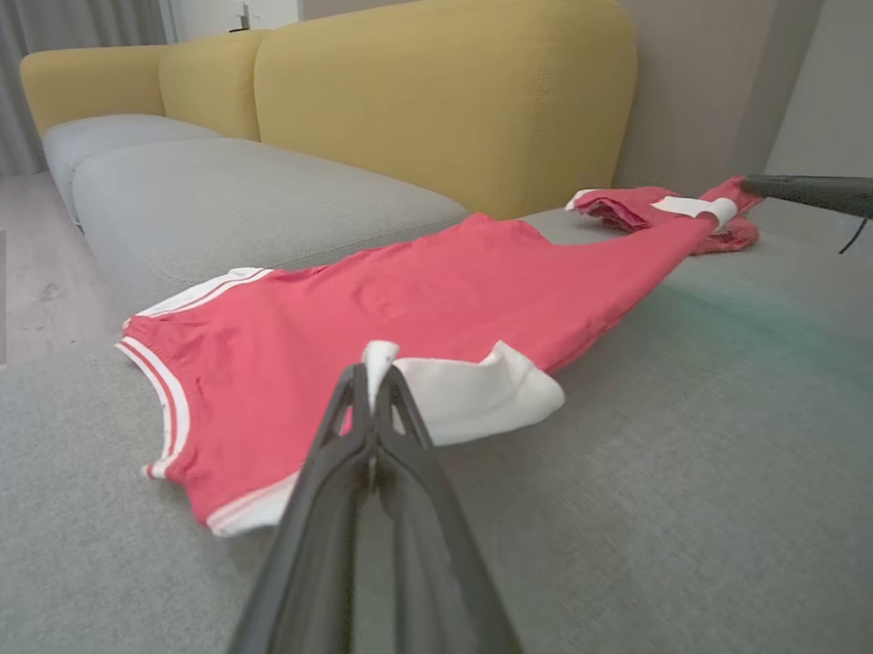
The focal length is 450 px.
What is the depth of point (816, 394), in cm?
28.4
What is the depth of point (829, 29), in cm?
72.2
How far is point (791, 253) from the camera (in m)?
0.489
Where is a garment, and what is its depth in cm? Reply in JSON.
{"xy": [475, 292], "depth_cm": 36.0}
